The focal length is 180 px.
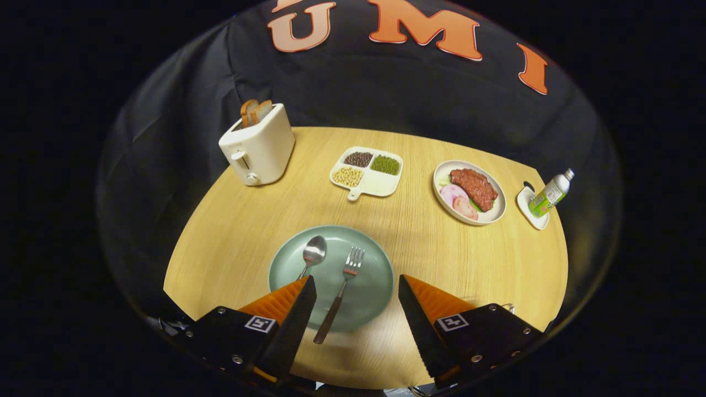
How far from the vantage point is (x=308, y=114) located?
0.696 meters

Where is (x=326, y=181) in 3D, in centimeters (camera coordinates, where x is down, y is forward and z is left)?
(-6.6, 42.9, 7.4)

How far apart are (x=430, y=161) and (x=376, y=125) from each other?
309 mm

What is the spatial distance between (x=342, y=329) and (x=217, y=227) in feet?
1.238

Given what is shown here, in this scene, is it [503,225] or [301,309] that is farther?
[503,225]

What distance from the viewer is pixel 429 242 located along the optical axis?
31.5 centimetres

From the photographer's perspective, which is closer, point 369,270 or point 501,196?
point 369,270

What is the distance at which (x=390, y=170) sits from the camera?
43.1cm

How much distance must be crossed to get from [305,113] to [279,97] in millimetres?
170

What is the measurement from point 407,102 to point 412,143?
183 mm

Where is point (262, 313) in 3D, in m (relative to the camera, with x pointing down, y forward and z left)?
(0.074, 0.078, 0.057)

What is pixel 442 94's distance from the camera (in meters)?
0.437

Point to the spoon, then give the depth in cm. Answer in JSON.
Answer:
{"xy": [311, 255], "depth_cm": 28.8}

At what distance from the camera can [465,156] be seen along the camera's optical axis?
495 millimetres

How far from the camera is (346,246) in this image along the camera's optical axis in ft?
1.012

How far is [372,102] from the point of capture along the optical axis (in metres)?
0.560

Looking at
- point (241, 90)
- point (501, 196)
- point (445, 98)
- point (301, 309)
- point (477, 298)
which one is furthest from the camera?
point (241, 90)

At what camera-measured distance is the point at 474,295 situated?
9.28 inches
